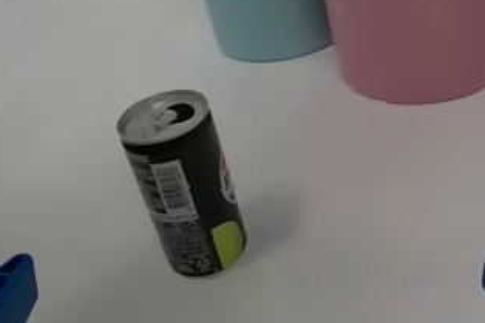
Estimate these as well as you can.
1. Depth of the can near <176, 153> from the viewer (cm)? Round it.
It's 32 centimeters away.
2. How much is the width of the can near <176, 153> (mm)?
Around 49 millimeters, I'd say.
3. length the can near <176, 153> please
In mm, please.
around 113 millimeters
